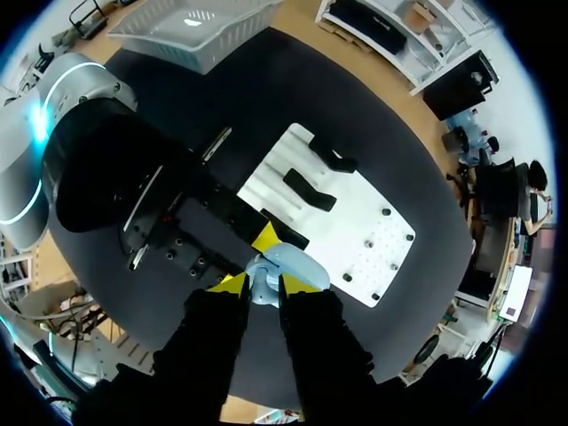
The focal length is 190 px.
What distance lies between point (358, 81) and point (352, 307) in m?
0.417

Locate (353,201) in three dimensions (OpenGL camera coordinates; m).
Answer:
(0.121, 0.008, -0.260)

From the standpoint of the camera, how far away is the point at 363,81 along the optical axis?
3.609 feet

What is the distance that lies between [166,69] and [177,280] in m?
0.364

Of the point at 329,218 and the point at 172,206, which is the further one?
the point at 329,218

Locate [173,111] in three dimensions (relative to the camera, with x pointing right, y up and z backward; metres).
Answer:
(-0.154, 0.150, -0.237)

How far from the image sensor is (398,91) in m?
1.135

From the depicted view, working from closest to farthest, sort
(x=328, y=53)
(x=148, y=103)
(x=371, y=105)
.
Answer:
(x=148, y=103)
(x=371, y=105)
(x=328, y=53)

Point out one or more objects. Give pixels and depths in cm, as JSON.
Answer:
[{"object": "light blue earbud case", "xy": [286, 263], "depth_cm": 11.1}]

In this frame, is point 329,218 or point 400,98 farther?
point 400,98

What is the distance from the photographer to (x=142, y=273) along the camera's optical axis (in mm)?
227

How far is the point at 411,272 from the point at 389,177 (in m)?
0.197

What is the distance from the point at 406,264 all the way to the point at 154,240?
384mm

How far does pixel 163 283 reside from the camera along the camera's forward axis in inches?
9.12

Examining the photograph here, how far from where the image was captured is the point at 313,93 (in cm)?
26.3

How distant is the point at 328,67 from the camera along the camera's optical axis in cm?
27.0

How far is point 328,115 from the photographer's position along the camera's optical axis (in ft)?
0.868

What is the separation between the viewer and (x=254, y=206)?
0.798ft
